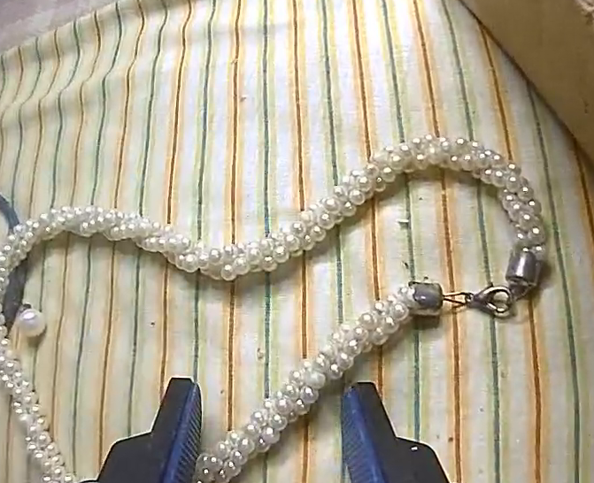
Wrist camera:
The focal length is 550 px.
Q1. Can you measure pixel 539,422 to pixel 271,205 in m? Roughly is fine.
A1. about 0.09 m

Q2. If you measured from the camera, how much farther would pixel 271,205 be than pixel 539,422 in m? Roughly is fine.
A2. about 0.04 m

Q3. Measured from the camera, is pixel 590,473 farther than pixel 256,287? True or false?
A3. false

